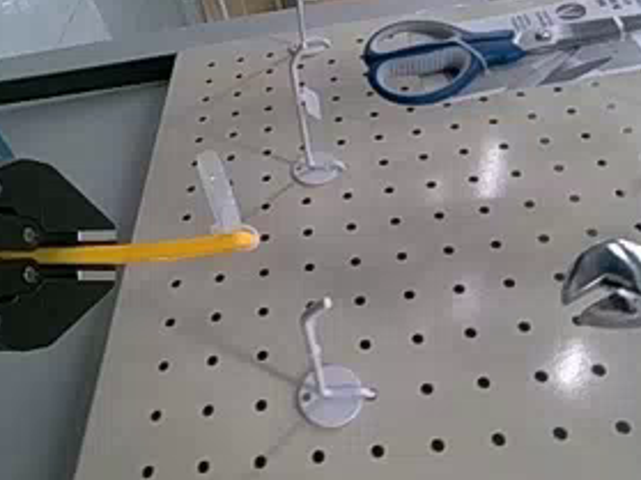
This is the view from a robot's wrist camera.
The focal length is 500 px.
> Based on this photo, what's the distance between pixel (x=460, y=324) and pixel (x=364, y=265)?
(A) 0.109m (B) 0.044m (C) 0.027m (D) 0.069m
D
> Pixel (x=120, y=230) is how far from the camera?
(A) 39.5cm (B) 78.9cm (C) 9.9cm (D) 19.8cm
A
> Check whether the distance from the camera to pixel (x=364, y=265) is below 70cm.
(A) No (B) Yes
B
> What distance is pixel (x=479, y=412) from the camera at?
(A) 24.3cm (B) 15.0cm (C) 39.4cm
A
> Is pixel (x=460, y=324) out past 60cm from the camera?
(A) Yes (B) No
B
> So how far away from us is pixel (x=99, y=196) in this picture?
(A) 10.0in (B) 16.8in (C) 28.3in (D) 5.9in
B
